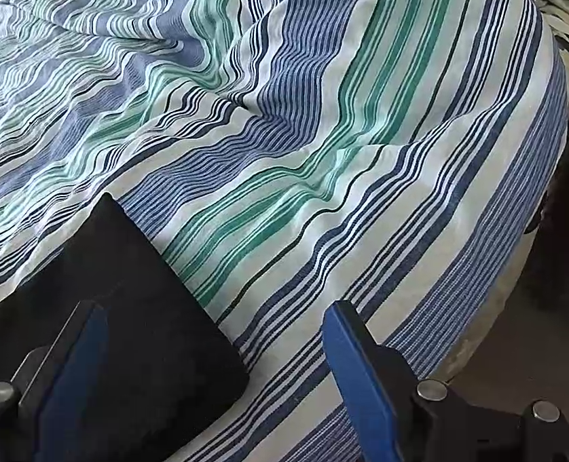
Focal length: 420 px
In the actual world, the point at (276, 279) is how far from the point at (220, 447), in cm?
8.5 centimetres
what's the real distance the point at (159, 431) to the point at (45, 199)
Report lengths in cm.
21.7 centimetres
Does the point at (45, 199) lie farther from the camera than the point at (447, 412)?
yes
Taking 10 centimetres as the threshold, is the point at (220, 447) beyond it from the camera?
yes
